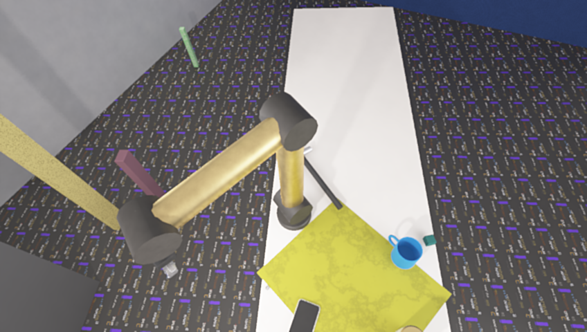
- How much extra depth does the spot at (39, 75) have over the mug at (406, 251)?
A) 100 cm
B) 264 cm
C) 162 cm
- A)
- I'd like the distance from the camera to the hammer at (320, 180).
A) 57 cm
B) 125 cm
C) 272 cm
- B)
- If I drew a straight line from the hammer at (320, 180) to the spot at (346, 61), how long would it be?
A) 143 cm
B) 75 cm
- B)
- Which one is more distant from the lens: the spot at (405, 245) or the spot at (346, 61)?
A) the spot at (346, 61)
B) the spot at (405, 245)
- A)
